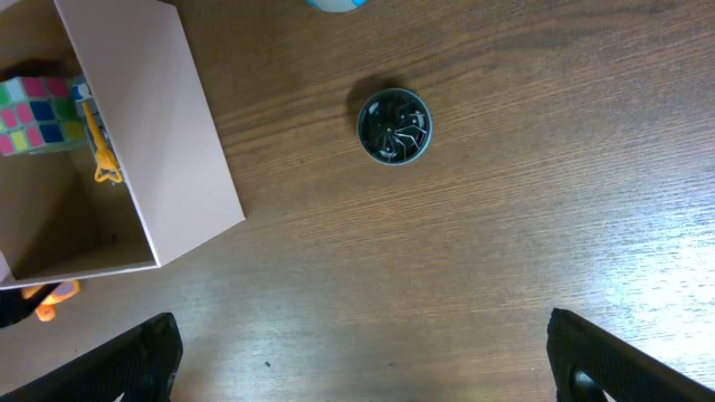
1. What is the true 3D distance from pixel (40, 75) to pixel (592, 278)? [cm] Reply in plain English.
Straight-line distance, pixel (40, 75) to pixel (592, 278): 51.1 cm.
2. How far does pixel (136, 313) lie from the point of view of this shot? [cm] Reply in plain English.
Along the camera's viewing axis, pixel (136, 313) is 41.8 cm out.
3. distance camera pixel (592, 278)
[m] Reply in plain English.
Looking through the camera, pixel (592, 278) is about 0.266 m away.
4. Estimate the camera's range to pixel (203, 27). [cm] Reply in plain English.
Measured from the camera, pixel (203, 27) is 29.8 cm away.
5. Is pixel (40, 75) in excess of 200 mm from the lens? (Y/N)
Y
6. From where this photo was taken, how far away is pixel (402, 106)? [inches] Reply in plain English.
Pixel (402, 106) lies at roughly 9.8 in from the camera.
